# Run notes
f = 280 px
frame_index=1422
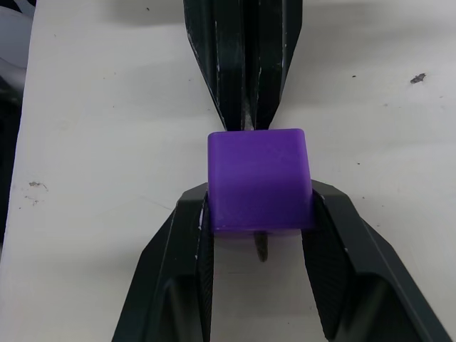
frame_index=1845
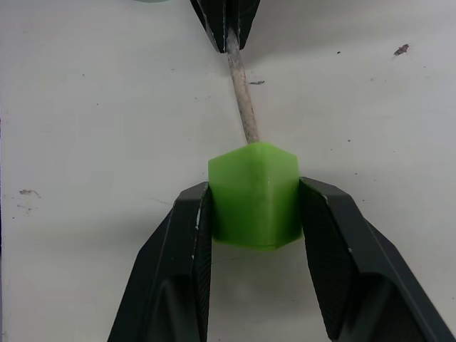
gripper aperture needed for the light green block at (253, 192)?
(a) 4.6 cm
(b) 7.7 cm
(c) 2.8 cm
(c) 2.8 cm
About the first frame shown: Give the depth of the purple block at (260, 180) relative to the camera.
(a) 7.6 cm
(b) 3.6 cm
(a) 7.6 cm
